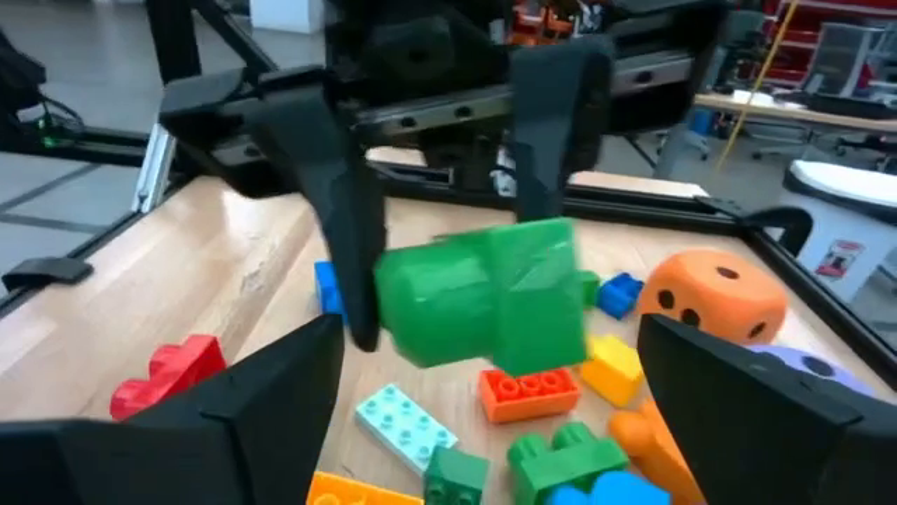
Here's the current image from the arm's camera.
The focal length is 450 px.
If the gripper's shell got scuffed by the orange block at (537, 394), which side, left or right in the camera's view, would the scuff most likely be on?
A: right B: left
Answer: A
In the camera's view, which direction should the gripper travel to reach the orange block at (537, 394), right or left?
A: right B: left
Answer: A
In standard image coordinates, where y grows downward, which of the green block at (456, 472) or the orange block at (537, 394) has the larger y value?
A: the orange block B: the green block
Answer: B
